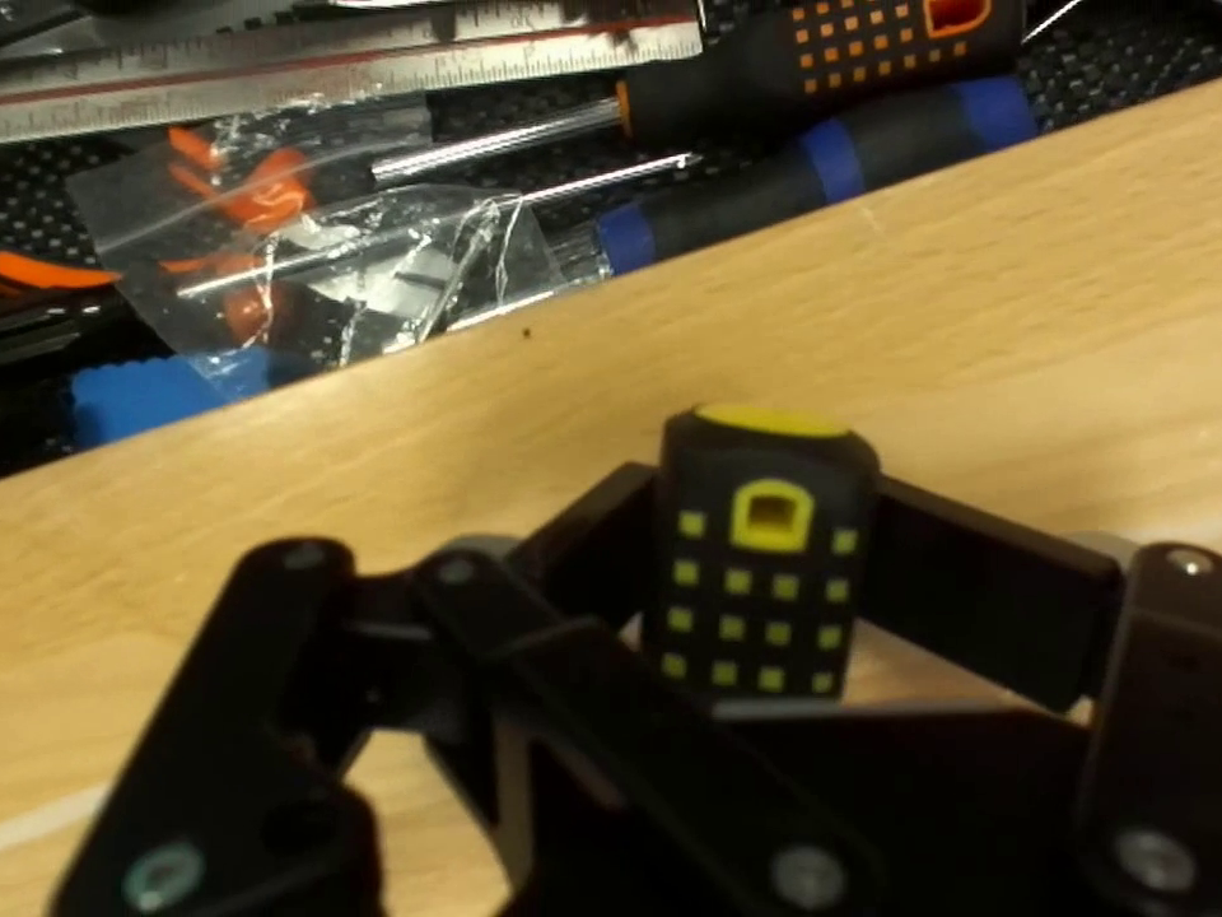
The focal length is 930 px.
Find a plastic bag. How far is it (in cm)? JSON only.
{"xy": [391, 265], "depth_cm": 29.4}
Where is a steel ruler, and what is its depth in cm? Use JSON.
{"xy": [448, 46], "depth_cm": 29.2}
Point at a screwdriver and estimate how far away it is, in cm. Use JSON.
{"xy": [816, 55], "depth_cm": 27.7}
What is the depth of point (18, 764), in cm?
18.6
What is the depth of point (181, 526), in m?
0.18
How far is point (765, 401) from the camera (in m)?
0.17
